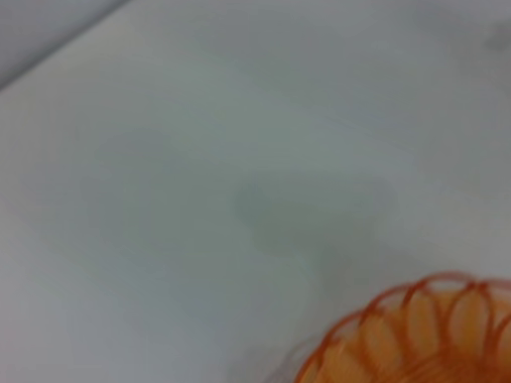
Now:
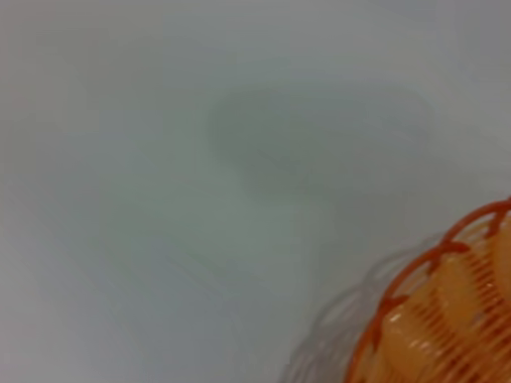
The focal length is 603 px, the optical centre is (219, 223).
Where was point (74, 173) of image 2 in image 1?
[133, 254]
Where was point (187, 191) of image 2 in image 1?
[210, 270]
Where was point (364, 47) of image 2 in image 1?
[340, 172]
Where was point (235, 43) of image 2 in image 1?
[248, 165]
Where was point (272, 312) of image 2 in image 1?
[266, 357]
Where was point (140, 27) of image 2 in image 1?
[181, 151]
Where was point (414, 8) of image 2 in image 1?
[377, 145]
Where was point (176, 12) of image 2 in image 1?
[206, 142]
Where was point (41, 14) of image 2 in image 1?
[112, 140]
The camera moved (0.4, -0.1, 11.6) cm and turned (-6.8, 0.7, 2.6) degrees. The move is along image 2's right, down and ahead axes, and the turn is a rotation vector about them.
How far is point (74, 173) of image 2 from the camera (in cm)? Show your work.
Match in image 1: (133, 254)
Lens distortion: small
Corrected for the turn = (133, 254) rotated by (6.8, -0.7, -2.6) degrees = (125, 186)
Shift in x = 125 - 74 = 51 px
Pixels from centre = 125 - 219 = -94 px
Depth = (focal length * move right - pixels from centre * move ahead) / shift = (603 * 0.4 - (-94) * 11.6) / 51 = (241.2 - (-1090.4)) / 51 = 1331.6 / 51 = 26.1 cm
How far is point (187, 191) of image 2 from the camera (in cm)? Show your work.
Match in image 1: (210, 270)
Lens distortion: small
Corrected for the turn = (210, 270) rotated by (6.8, -0.7, -2.6) degrees = (203, 199)
Shift in x = 203 - 187 = 16 px
Pixels from centre = 203 - 219 = -16 px
Depth = (focal length * move right - pixels from centre * move ahead) / shift = (603 * 0.4 - (-16) * 11.6) / 16 = (241.2 - (-185.6)) / 16 = 426.8 / 16 = 26.7 cm
